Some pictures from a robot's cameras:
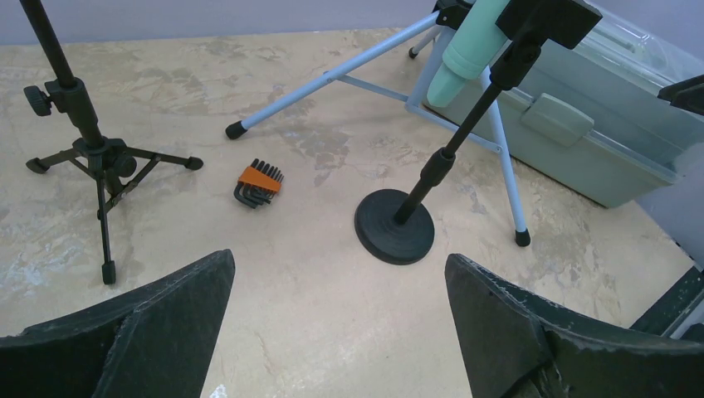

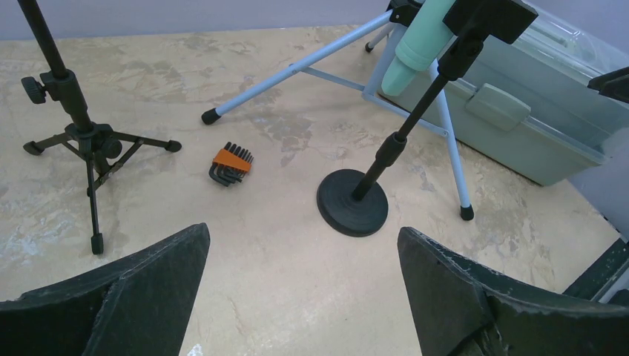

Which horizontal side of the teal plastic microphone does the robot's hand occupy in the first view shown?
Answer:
left
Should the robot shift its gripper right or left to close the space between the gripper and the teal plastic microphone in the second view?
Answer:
right
